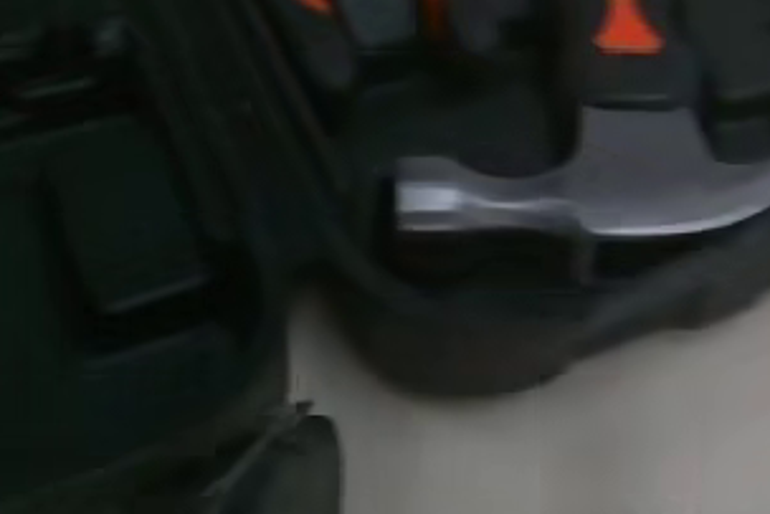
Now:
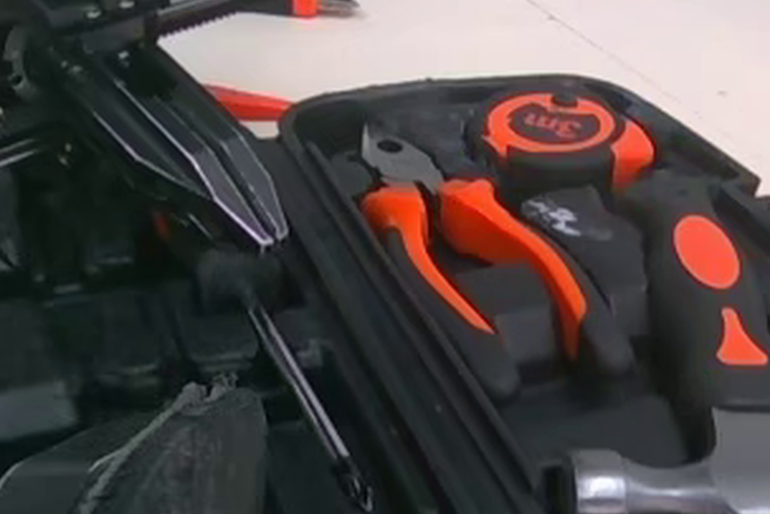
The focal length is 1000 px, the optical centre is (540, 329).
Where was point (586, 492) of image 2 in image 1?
[410, 207]
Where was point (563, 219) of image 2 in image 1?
out of view
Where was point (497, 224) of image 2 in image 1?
out of view
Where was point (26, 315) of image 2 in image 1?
out of view
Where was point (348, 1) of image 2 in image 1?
out of view
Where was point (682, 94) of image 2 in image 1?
out of view
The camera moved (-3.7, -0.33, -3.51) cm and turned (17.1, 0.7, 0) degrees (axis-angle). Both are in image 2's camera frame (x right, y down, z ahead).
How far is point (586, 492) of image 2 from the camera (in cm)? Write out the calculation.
Match in image 1: (410, 207)
Lens distortion: small
With the camera's turn undone = (410, 207) rotated by (-17.1, -0.7, 0) degrees = (396, 508)
Shift in x = 396 − 586 = -190 px
Pixels from centre = 396 − 540 = -144 px
Depth = (focal length × move right − pixels from centre × move ahead) ÷ shift = (1000 × (-3.7) − (-144) × (-3.51)) ÷ (-190) = (-3700 − 505.44) ÷ (-190) = -4205.44 ÷ (-190) = 22.1 cm
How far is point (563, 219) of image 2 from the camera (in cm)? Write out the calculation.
Match in image 1: out of view, so can't triangulate
Depth by eye ≈ 32.4 cm
